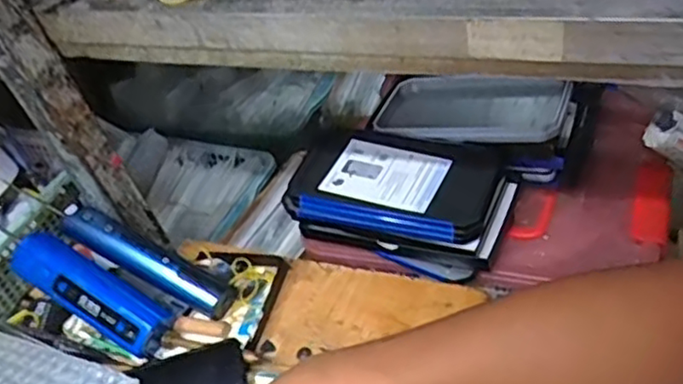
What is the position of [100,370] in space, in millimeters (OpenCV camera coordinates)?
(-164, 122, 472)

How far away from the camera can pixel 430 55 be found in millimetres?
364

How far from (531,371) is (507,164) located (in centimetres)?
25.1

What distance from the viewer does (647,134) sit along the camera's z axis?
0.541m

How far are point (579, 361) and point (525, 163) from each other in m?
0.241

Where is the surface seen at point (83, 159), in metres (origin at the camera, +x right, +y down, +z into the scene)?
(-0.194, -0.025, 0.521)

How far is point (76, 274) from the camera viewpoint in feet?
1.691

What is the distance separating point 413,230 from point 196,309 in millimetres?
179

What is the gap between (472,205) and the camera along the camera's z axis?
545 mm

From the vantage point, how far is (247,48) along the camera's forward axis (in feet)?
1.361

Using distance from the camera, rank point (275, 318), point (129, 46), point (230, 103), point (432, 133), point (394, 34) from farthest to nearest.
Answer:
point (230, 103), point (432, 133), point (275, 318), point (129, 46), point (394, 34)

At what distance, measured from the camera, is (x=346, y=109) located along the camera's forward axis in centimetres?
79.6

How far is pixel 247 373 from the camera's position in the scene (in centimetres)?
47.0

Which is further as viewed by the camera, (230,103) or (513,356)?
(230,103)

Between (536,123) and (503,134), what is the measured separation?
0.100 feet

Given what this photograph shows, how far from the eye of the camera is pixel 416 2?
361 millimetres

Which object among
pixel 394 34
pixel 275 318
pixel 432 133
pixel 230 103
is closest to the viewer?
pixel 394 34

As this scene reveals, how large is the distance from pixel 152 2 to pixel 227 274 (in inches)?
8.95

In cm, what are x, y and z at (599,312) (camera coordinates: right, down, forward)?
(13.9, 6.5, 35.1)

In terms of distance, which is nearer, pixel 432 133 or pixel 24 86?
pixel 24 86

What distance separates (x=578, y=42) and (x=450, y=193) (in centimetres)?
24.6

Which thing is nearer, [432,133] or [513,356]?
[513,356]

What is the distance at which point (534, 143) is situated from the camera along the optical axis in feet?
1.800
